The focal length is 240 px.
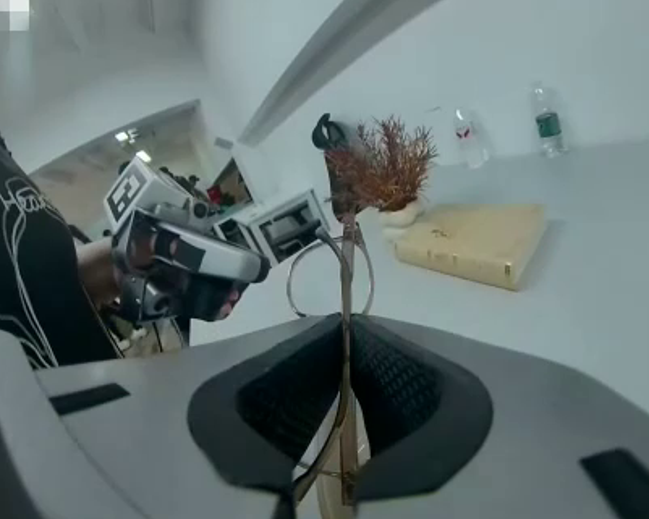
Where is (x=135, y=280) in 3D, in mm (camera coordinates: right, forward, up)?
(-185, 217, -29)

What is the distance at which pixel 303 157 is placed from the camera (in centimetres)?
173.1

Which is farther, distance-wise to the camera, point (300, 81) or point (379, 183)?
point (300, 81)

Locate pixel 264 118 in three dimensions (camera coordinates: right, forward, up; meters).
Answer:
(-0.545, 1.856, 1.185)

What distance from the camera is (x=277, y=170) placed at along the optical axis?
231.1 centimetres

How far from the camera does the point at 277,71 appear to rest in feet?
3.586

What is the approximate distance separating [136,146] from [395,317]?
5598 mm

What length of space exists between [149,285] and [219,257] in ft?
0.296

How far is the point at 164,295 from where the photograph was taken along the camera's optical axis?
0.707ft

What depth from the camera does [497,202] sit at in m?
0.448

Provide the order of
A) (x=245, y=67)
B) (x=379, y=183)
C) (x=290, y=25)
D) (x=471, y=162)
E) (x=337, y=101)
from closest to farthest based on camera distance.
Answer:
1. (x=379, y=183)
2. (x=471, y=162)
3. (x=290, y=25)
4. (x=337, y=101)
5. (x=245, y=67)

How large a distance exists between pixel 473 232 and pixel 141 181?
43.0cm

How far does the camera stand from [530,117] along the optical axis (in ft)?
1.598

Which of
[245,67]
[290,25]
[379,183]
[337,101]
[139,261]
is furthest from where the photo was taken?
[245,67]

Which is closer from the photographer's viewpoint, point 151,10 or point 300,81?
point 300,81

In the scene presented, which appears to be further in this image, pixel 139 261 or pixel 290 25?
pixel 290 25

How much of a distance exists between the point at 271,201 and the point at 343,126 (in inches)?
41.76

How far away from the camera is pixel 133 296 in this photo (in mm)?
219

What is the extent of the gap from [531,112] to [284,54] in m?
1.159

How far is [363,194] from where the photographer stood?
1.511ft

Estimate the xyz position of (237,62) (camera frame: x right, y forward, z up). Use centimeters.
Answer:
(-70.8, 141.6, 143.5)

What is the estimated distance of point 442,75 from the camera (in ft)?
2.005

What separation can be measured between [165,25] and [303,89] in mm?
2280
